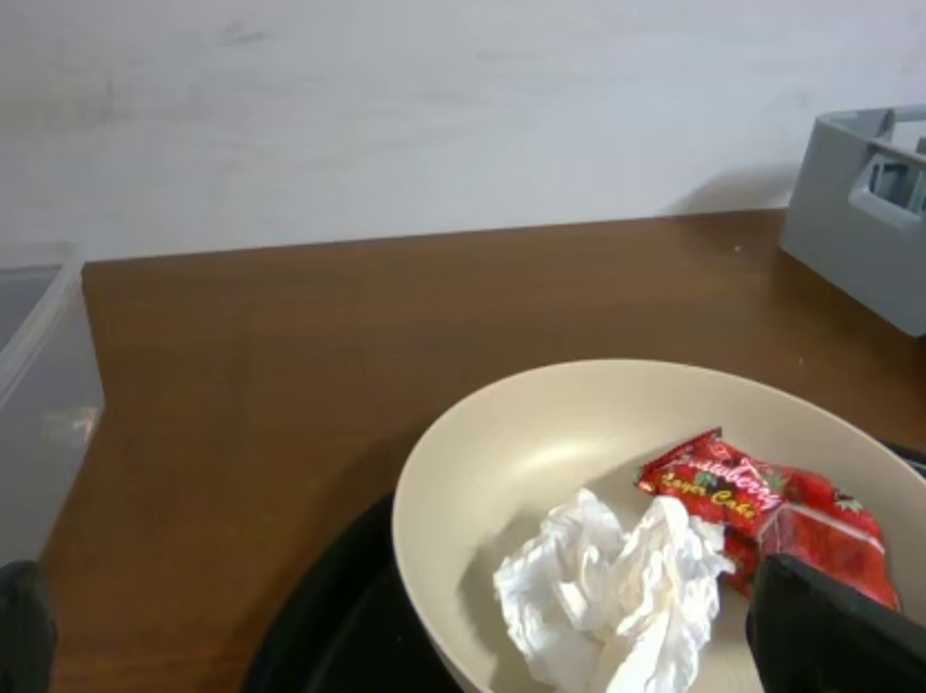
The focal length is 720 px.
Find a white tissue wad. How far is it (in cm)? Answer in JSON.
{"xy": [609, 591], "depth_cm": 24.1}
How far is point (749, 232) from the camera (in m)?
0.60
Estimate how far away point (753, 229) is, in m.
0.61
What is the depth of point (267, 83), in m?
0.55
